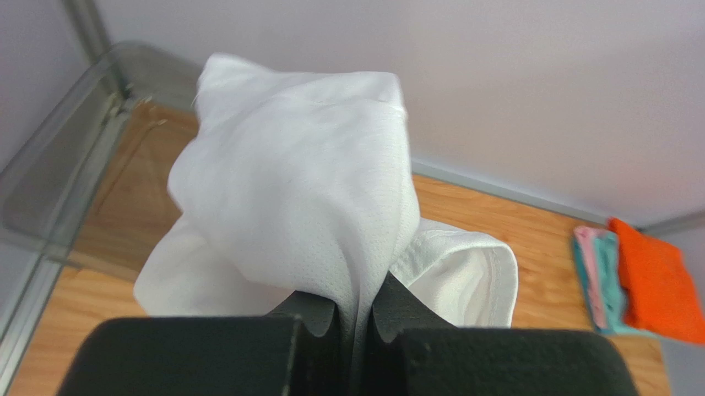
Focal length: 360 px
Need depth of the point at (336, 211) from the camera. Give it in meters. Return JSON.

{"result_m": 0.096}

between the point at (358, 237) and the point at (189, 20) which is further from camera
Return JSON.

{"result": "point at (189, 20)"}

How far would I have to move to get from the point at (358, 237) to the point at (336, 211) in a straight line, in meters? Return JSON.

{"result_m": 0.009}

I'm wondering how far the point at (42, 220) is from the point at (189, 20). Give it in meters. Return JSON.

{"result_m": 0.312}

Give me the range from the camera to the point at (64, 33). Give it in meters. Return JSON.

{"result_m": 0.432}

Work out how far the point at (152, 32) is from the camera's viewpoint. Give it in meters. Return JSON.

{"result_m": 0.471}

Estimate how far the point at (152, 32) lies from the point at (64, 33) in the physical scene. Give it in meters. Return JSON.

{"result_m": 0.096}

